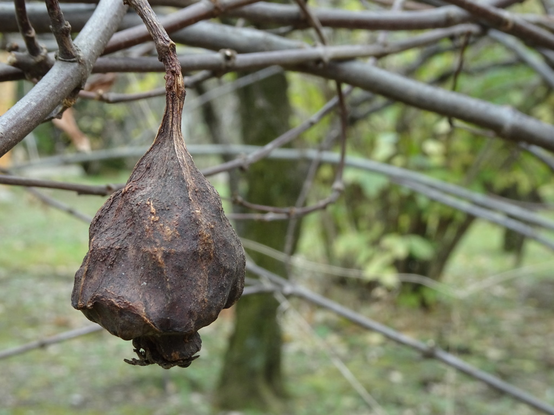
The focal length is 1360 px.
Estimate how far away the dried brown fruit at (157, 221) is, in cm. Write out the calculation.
Opposite edges: (167, 107), (185, 367)
Actual span ~ 4.7 cm
Span in pixels = sqrt((185 - 167)**2 + (367 - 107)**2) = 261 px
Distance from the camera = focal length * actual span / span in pixels = 1360 * 4.7 / 261 = 24.5 cm
